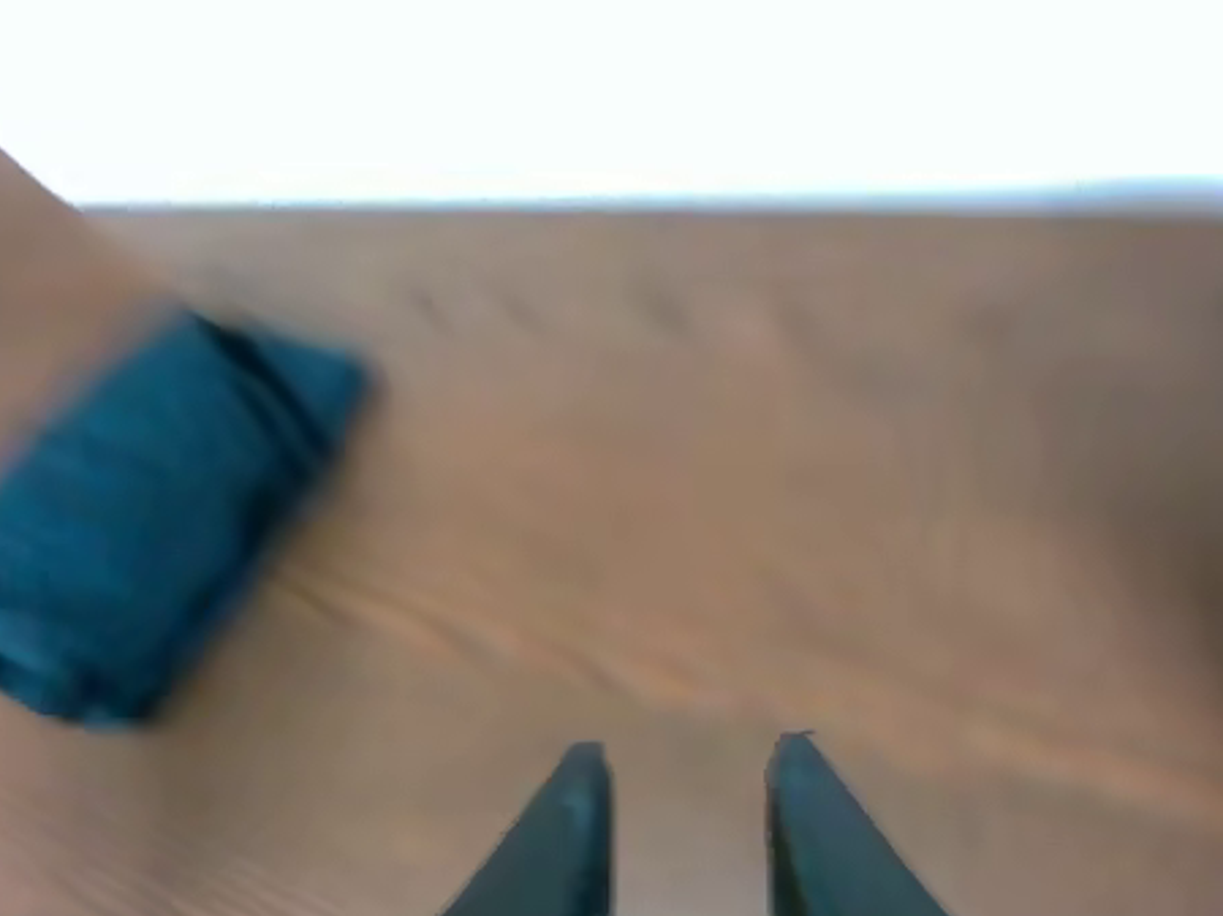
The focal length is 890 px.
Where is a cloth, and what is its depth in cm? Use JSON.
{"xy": [91, 569], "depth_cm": 52.9}
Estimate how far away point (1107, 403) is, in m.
0.439
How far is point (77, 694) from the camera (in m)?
0.493
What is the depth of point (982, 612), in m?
0.407
